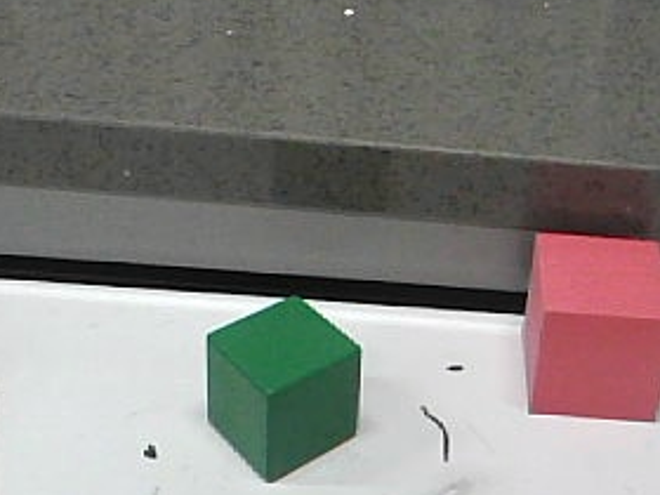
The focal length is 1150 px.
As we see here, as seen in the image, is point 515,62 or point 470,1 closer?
point 515,62

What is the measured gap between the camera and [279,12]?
0.662 metres

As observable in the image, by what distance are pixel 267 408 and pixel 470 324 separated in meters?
0.147

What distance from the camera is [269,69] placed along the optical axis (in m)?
0.600

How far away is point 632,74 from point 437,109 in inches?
4.87

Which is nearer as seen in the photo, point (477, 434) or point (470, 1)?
point (477, 434)

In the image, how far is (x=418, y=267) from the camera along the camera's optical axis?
585 mm

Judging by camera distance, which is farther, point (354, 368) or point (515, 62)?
point (515, 62)

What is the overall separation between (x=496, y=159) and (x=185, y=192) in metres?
0.152

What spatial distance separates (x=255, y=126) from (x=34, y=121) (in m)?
0.102

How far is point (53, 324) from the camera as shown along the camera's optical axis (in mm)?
577

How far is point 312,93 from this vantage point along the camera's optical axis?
583mm

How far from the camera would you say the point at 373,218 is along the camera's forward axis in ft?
1.867

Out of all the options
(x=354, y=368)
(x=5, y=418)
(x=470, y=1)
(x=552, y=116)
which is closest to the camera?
(x=354, y=368)

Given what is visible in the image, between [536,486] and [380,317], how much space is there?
12.7cm

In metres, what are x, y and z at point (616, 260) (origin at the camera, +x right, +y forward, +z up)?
(0.132, 0.529, -0.006)

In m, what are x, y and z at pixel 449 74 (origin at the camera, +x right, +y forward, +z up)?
(0.063, 0.606, 0.092)

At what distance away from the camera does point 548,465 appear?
0.507 metres

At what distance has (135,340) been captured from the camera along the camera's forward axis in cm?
56.7

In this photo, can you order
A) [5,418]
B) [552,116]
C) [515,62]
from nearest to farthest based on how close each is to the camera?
[5,418] → [552,116] → [515,62]

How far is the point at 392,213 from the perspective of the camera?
565 millimetres

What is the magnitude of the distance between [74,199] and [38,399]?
0.101 metres

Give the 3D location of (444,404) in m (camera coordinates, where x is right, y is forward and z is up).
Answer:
(0.053, 0.535, -0.071)
